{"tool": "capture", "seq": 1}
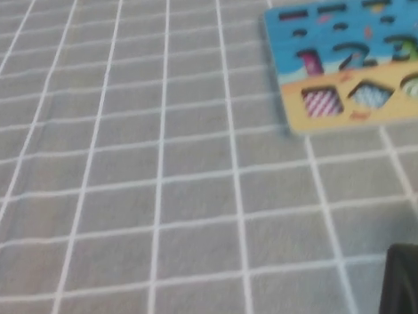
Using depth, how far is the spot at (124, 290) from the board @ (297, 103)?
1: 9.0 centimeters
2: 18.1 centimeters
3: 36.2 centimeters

2

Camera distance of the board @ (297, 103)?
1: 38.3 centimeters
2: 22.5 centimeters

1

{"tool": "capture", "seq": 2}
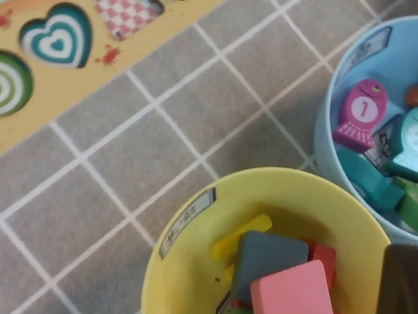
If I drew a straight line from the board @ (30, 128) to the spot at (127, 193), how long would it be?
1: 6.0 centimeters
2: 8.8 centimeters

1

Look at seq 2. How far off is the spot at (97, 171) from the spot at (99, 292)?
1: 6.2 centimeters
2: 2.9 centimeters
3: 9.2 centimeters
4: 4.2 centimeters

1

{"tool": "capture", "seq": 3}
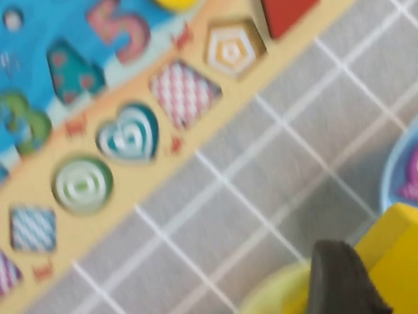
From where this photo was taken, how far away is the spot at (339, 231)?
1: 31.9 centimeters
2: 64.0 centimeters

1

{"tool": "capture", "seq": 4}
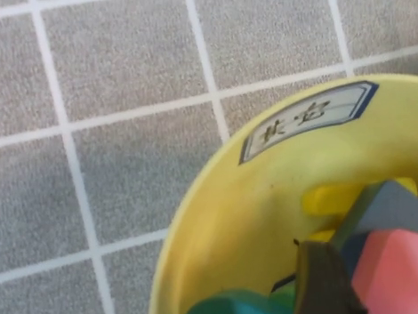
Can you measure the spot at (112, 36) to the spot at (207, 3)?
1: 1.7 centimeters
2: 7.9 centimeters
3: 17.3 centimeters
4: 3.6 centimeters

4

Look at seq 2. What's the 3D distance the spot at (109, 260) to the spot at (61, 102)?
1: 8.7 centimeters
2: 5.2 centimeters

1

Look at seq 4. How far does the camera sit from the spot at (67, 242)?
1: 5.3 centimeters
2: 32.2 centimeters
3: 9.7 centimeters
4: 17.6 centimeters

4

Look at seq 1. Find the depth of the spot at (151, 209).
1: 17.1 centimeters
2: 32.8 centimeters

2

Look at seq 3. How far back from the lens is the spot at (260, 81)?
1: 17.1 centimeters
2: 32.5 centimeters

2

